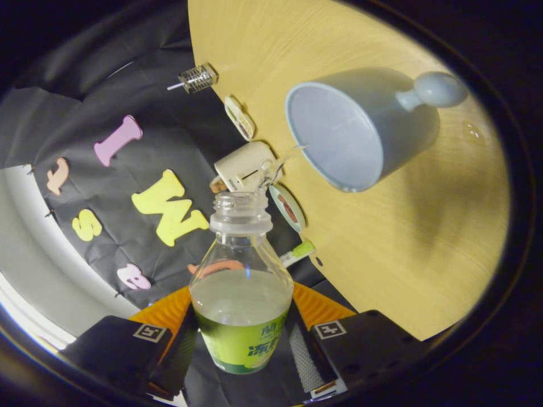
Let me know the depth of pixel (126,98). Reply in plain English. Looks like 499 millimetres.
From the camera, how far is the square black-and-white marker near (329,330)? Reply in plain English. The camera is 63 millimetres from the square black-and-white marker near (329,330).
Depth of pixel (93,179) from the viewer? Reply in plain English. Looks like 604 millimetres.
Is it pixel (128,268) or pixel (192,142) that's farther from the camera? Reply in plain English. Pixel (128,268), by depth.
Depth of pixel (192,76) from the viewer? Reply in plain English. Approximately 380 millimetres.
